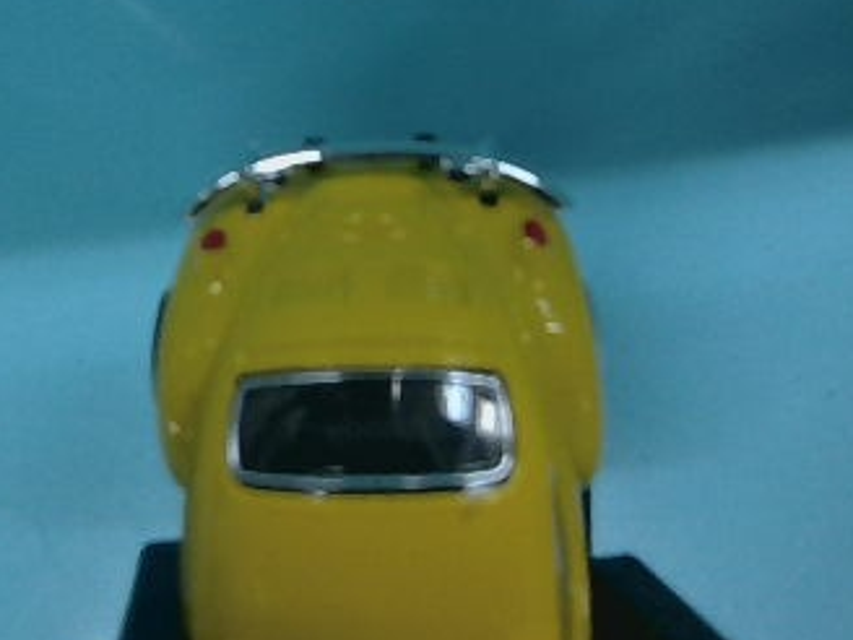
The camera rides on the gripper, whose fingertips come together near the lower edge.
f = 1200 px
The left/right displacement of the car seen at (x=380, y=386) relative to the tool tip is 4 mm to the left.
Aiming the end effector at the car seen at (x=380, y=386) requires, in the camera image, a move up.
